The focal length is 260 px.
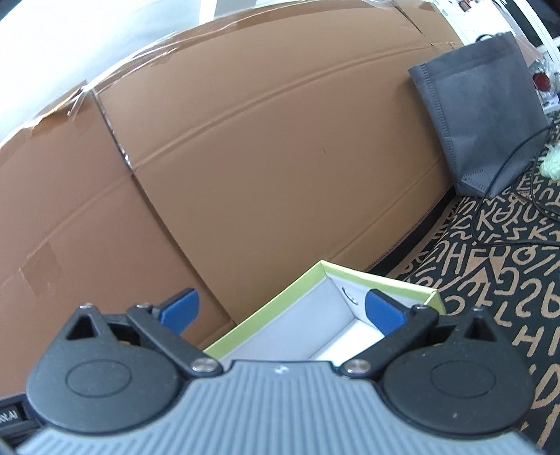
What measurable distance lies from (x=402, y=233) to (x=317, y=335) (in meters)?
0.24

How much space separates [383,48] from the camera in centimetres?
46.3

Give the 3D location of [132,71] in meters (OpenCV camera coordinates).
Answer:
(-0.222, -0.242, 0.289)

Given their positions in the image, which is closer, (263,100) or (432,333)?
(432,333)

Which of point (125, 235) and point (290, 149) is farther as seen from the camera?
point (290, 149)

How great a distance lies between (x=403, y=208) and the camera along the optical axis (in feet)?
1.44

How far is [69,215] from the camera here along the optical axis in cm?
25.8

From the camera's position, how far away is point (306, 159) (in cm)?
37.3

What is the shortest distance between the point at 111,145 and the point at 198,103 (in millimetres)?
134

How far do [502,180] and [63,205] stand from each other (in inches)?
27.83

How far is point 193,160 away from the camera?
318 millimetres

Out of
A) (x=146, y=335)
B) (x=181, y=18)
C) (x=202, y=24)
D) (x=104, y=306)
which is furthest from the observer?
(x=181, y=18)

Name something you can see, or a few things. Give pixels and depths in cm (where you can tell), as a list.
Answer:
- letter-patterned mat (508, 263)
- grey bag (483, 112): 33.8 cm

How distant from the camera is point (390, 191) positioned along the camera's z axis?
1.402 feet

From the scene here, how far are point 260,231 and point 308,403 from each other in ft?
0.99

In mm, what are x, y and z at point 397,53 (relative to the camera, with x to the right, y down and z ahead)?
(280, -436, 478)

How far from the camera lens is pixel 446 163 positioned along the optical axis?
19.51 inches

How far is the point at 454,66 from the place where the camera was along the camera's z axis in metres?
0.33
